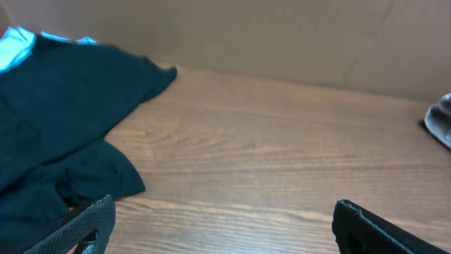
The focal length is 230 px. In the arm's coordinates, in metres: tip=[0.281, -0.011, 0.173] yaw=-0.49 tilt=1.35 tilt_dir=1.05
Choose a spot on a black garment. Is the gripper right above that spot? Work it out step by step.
Black garment: at (79, 85)
Where the gripper would land: below the image
Error right in the image ≈ -0.244 m
Error up in the image ≈ 0.309 m
Image right, in the arm's axes = (cos(yaw), sin(yaw)) = (cos(-0.49), sin(-0.49)) = (0.882, -0.471)
Image up, in the arm's axes = (-sin(yaw), cos(yaw)) = (0.471, 0.882)
Move = error right · image right + error up · image up = -0.244 · (0.882, -0.471) + 0.309 · (0.471, 0.882) = (-0.070, 0.387) m
Goal = tip + move = (0.281, -0.011) + (-0.070, 0.387) = (0.211, 0.376) m
Length of the move = √((-0.070)² + 0.387²) = 0.393 m
Lined up (within 0.02 m)? 0.393 ≥ 0.02, so no
